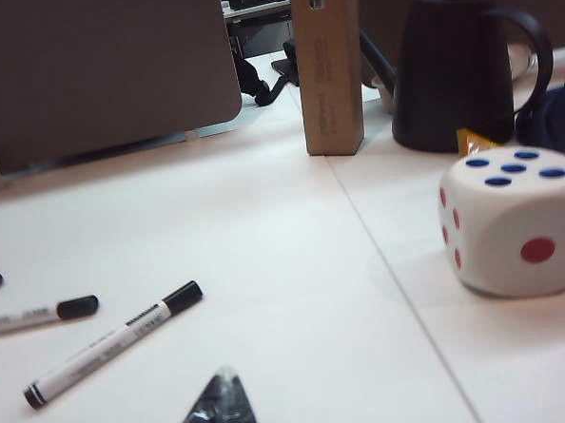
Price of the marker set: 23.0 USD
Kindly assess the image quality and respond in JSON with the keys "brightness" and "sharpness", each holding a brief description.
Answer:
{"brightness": "bright on the tabletop", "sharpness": "slightly soft"}
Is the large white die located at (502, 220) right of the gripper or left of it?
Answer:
right
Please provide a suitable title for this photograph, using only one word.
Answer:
Workspace
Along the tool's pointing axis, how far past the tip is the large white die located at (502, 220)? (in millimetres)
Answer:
170 millimetres
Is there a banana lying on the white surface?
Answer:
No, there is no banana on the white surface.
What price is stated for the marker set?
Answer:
The stated price of the marker set is 23.0 USD.
